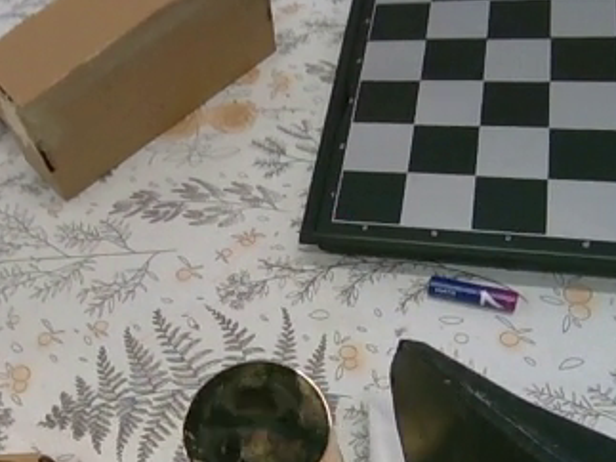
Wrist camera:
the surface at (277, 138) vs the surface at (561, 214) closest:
the surface at (561, 214)
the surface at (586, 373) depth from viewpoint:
37.0 centimetres
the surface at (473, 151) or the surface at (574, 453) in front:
the surface at (574, 453)
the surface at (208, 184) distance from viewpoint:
46.5 centimetres
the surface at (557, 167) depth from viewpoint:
41.5 centimetres
